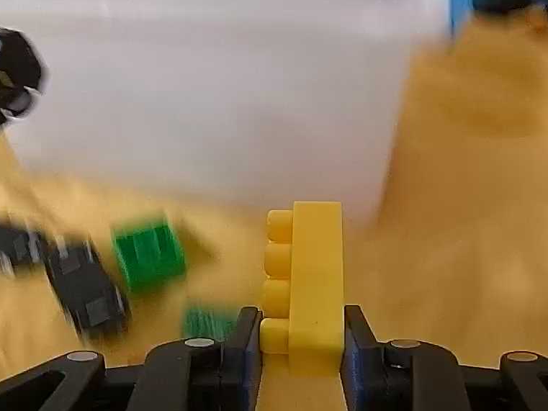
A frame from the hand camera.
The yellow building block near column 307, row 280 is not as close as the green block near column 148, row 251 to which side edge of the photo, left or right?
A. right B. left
B

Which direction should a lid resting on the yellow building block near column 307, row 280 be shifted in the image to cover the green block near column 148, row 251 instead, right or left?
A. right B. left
B

